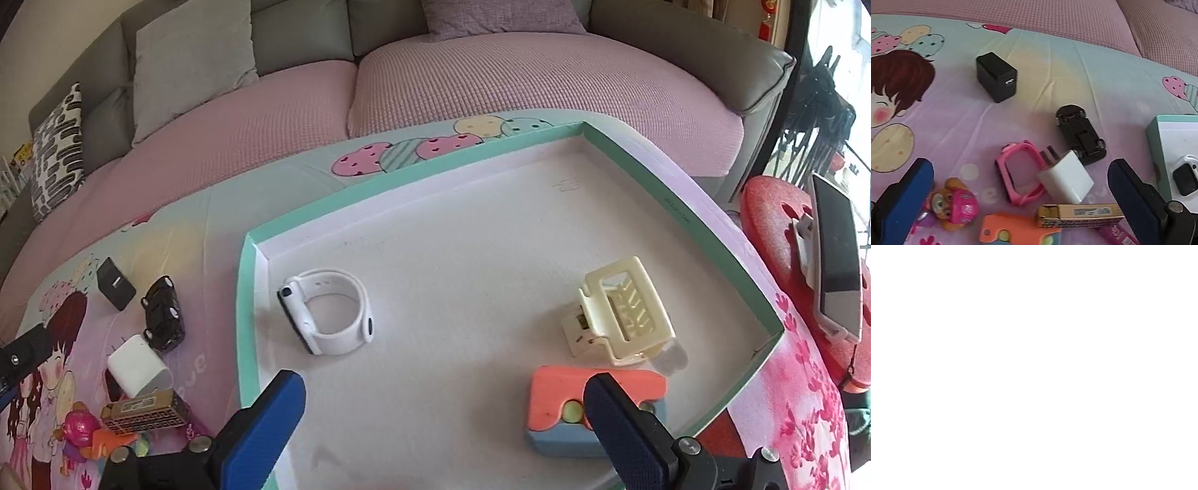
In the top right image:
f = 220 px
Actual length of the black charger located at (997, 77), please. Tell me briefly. Best guess, 0.065 m.
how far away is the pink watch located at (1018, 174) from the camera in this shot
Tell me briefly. Around 0.217 m.
